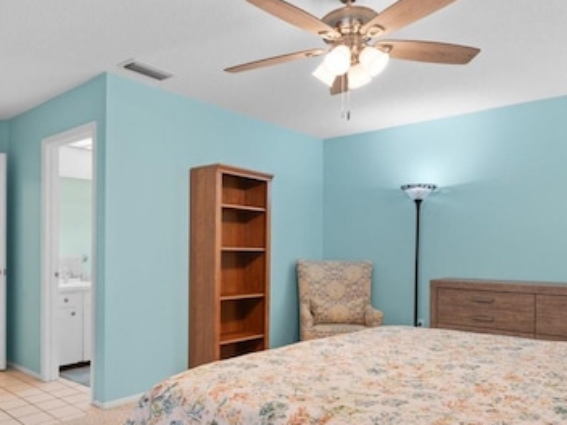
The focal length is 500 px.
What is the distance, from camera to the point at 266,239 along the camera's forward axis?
430 centimetres

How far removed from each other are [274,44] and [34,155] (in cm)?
251

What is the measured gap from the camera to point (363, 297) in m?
4.88

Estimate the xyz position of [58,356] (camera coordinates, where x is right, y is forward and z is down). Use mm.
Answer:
(-2034, 4236, 1300)

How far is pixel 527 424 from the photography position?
133 centimetres

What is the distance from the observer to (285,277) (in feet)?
16.6

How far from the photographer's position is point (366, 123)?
196 inches

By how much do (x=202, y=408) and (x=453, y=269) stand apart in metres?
3.65

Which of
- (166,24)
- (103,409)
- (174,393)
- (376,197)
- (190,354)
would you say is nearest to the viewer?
(174,393)

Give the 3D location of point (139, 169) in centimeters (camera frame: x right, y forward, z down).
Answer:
(-108, 368, -31)

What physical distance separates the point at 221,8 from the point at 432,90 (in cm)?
203

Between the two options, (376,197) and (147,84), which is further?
(376,197)

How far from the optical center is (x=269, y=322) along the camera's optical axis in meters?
4.44

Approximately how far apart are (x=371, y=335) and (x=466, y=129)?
2.78 metres

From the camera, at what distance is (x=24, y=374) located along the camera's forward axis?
4.22 metres

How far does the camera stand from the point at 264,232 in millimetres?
4335

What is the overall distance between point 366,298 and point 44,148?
10.6ft

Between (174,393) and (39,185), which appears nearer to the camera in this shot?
(174,393)

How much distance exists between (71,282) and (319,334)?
8.19 feet

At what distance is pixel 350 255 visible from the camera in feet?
17.5

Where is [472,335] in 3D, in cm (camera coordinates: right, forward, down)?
(97, 267, 65)

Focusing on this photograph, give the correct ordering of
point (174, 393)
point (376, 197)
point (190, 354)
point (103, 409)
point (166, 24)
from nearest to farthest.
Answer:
point (174, 393)
point (166, 24)
point (103, 409)
point (190, 354)
point (376, 197)

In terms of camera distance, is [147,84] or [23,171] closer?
[147,84]
